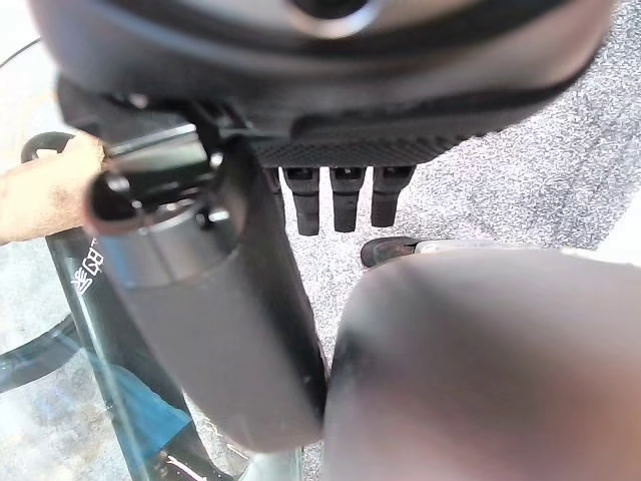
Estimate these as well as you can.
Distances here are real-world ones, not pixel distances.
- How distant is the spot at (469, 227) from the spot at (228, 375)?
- 59.6 cm
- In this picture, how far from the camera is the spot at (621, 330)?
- 8.4 cm
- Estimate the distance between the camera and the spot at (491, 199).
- 56.3 cm
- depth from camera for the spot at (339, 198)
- 12.5 cm
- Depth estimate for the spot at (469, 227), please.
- 58.0 cm
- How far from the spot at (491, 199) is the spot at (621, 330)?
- 54.6 cm
